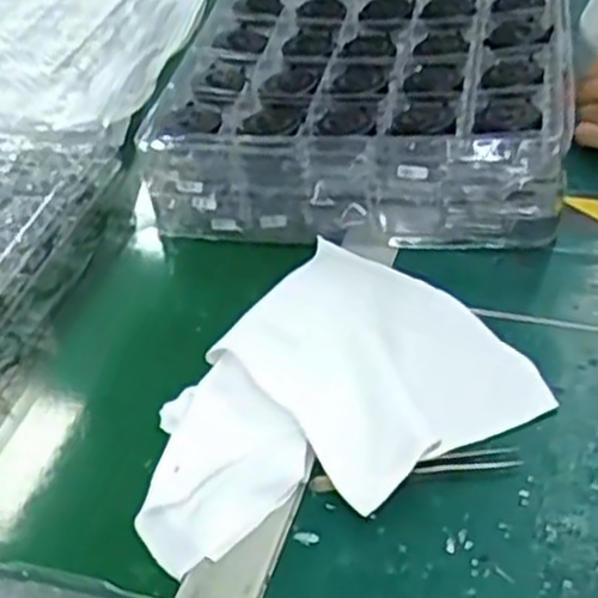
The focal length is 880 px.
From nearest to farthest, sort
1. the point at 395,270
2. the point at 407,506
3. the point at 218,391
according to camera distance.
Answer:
1. the point at 407,506
2. the point at 218,391
3. the point at 395,270

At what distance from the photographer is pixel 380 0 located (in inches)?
32.51

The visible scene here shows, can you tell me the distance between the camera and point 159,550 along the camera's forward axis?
0.461 m

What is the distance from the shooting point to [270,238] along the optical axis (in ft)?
2.190

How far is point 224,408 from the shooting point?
1.666 feet

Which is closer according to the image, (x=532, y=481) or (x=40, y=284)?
(x=532, y=481)

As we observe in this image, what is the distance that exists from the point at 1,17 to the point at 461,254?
1.907 ft

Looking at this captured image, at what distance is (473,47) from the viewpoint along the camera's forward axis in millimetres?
734

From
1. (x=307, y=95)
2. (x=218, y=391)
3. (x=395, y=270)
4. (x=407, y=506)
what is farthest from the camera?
(x=307, y=95)

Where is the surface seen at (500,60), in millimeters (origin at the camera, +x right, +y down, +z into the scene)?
(157, -185, 703)

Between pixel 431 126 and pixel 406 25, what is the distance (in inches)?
7.64

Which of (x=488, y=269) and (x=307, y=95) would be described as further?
(x=307, y=95)

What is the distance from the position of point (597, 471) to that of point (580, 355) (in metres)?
0.092

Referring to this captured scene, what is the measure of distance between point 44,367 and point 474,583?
1.200 feet

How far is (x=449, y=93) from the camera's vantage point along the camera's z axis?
66.6cm

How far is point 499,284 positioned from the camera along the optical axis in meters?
0.597

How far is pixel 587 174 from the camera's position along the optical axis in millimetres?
685

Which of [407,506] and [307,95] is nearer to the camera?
[407,506]

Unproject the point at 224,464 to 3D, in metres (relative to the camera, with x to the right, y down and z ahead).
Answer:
(-0.042, 0.092, 0.487)

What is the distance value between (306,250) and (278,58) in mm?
190

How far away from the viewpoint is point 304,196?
0.642 meters

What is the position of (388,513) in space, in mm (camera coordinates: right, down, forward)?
(47, 114, 462)

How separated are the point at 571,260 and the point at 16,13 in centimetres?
63.6
